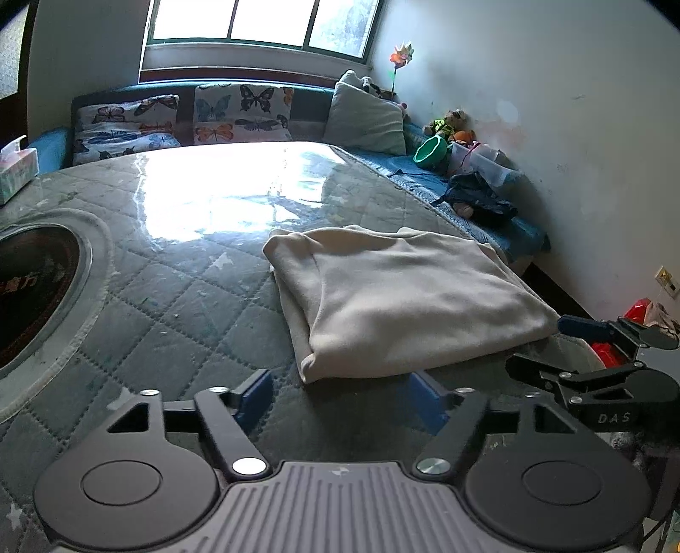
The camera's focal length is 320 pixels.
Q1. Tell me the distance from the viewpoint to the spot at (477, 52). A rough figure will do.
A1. 1.6 m

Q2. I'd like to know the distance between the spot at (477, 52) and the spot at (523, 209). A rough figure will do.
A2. 1.2 m

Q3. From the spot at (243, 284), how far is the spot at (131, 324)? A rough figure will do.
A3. 0.1 m

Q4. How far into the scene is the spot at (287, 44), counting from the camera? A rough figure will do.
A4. 2.0 m

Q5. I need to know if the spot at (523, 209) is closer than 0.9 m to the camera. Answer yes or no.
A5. no

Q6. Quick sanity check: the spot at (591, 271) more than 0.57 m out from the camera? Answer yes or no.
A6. yes

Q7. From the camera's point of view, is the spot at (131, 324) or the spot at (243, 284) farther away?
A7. the spot at (243, 284)

